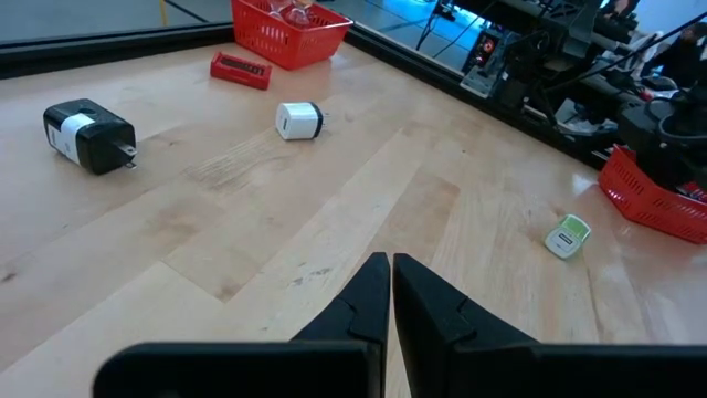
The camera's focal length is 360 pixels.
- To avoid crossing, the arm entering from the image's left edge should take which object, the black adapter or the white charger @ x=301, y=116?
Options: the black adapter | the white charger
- the black adapter
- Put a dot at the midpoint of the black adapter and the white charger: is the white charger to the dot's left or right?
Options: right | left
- right
